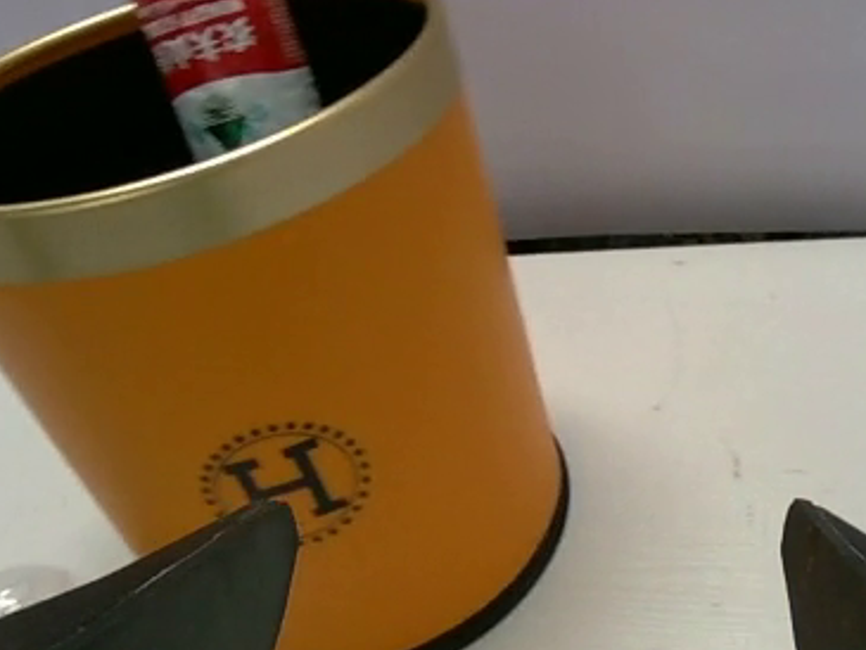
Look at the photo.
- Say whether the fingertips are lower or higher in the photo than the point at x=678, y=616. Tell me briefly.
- In the photo, the fingertips appear higher than the point at x=678, y=616.
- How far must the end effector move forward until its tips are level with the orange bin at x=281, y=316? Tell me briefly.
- Something like 152 mm.
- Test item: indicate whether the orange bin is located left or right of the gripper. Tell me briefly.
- Left, judging by the image.
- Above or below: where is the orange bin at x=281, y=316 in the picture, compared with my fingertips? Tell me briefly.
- In the picture, the orange bin at x=281, y=316 is above the fingertips.
